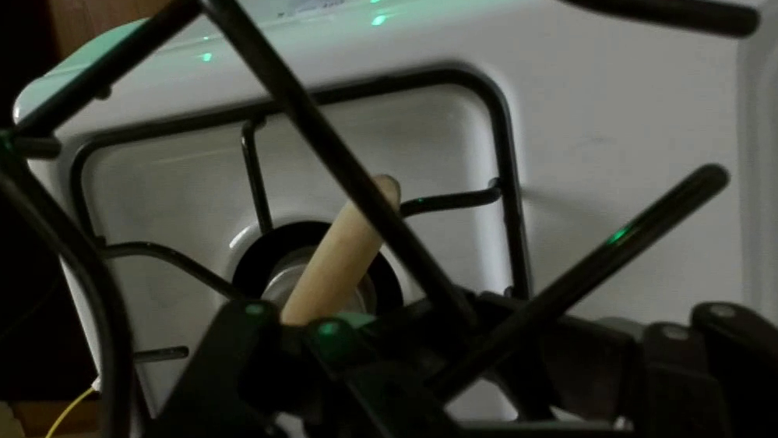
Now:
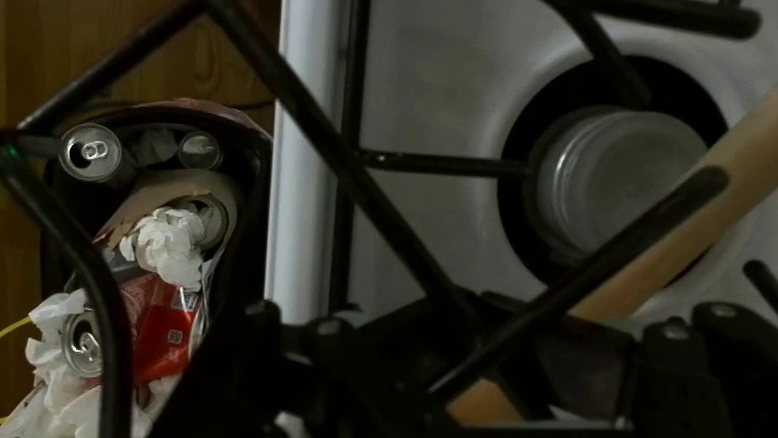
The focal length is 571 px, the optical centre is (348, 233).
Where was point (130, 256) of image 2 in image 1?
hidden
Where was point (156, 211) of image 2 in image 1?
hidden
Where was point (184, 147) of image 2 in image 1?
hidden
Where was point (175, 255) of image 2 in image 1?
hidden
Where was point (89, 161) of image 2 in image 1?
hidden
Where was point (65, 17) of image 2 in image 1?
hidden
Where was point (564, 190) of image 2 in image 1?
hidden
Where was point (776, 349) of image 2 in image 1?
on the gripper
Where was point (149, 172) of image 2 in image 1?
hidden
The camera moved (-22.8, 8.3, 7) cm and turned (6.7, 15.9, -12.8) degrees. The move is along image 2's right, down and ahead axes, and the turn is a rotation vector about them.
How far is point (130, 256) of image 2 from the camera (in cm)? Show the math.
Same point in image 1: hidden, so can't triangulate
Estimated depth ≈ 45.4 cm
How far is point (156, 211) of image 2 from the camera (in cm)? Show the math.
Same point in image 1: hidden, so can't triangulate
Estimated depth ≈ 45.6 cm
